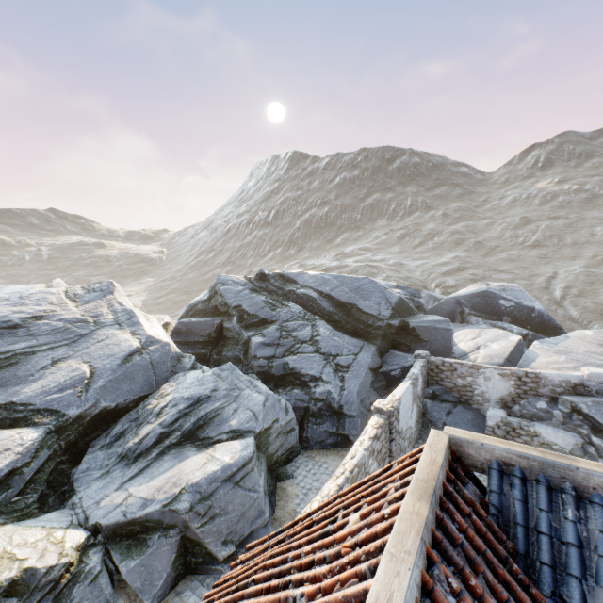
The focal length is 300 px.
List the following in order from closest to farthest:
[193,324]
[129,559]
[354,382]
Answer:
[129,559] < [354,382] < [193,324]

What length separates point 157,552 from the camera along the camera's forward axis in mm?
7402

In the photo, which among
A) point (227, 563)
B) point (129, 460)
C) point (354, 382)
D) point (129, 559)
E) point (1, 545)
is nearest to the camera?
point (1, 545)

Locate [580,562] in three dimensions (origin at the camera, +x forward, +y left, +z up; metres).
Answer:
(2.49, -2.31, -2.16)

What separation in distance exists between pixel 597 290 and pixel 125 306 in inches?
1854

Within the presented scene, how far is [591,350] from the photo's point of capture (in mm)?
15789

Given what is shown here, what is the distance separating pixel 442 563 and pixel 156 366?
1306 cm

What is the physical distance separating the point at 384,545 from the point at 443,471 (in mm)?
949

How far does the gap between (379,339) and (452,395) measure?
4.41m

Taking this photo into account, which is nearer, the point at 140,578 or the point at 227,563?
the point at 140,578

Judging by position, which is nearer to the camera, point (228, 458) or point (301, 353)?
point (228, 458)

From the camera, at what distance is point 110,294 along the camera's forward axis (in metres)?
16.4

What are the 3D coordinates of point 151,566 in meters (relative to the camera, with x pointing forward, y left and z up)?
(7.26, 3.62, -6.39)

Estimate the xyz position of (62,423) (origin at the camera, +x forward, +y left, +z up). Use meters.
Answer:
(9.59, 7.59, -3.88)

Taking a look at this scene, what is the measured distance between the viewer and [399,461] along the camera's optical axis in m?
3.55

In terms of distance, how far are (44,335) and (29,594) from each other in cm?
967

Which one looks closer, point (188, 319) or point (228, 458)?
point (228, 458)

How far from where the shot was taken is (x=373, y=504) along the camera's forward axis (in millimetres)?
2986

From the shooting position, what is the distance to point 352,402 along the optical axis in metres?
12.9

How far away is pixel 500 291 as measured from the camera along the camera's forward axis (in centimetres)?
2141

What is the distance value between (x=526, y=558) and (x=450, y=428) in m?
1.15

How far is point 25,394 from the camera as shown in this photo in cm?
1026

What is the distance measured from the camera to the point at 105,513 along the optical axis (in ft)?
26.1
